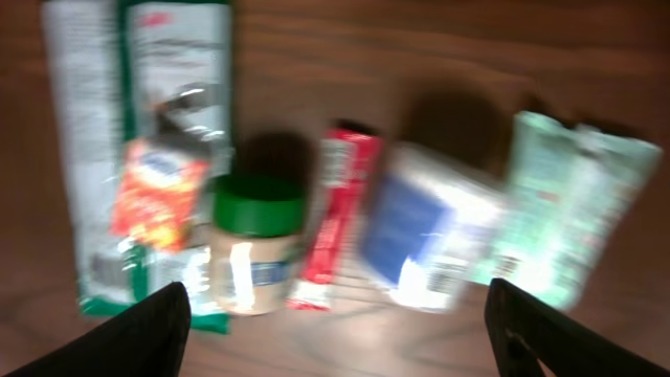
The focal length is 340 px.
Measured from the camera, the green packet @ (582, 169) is 21.2 centimeters away.
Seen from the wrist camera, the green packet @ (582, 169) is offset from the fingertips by 15.7 centimeters right.
